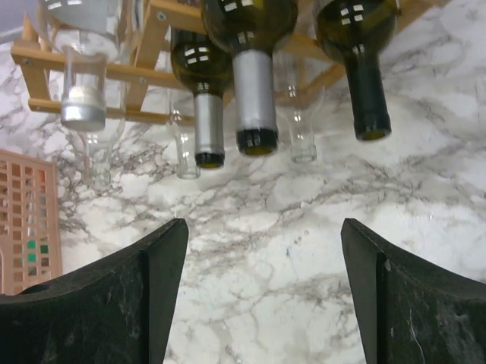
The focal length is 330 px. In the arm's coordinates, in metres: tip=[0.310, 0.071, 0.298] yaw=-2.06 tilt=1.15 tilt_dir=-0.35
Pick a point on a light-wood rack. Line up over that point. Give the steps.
Light-wood rack: pixel (39, 64)
Going straight down, the gripper lands at: (341, 253)
Gap right in the picture ≈ -0.253 m
Gap up in the picture ≈ 0.172 m
Picture right, in the arm's axes = (cos(yaw), sin(yaw)) = (cos(-2.06), sin(-2.06)) = (-0.470, -0.883)
Picture up, in the arm's axes = (-sin(yaw), cos(yaw)) = (0.883, -0.470)
Move = gap right × picture right + gap up × picture up = -0.253 × (-0.470, -0.883) + 0.172 × (0.883, -0.470) = (0.271, 0.143) m
Target = tip + move = (0.310, 0.071) + (0.271, 0.143) = (0.581, 0.214) m
Distance to move = √(0.271² + 0.143²) = 0.306 m
Already lined up (within 0.02 m)? 0.306 ≥ 0.02, so no
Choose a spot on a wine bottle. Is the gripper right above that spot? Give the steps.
Wine bottle: pixel (200, 62)
Going straight down, the gripper lands at: (341, 253)
Gap right in the picture ≈ -0.104 m
Gap up in the picture ≈ 0.174 m
Picture right, in the arm's axes = (cos(yaw), sin(yaw)) = (cos(-2.06), sin(-2.06)) = (-0.470, -0.883)
Picture up, in the arm's axes = (-sin(yaw), cos(yaw)) = (0.883, -0.470)
Move = gap right × picture right + gap up × picture up = -0.104 × (-0.470, -0.883) + 0.174 × (0.883, -0.470) = (0.203, 0.010) m
Target = tip + move = (0.310, 0.071) + (0.203, 0.010) = (0.513, 0.081) m
Distance to move = √(0.203² + 0.010²) = 0.203 m
Lined up (within 0.02 m)? 0.203 ≥ 0.02, so no
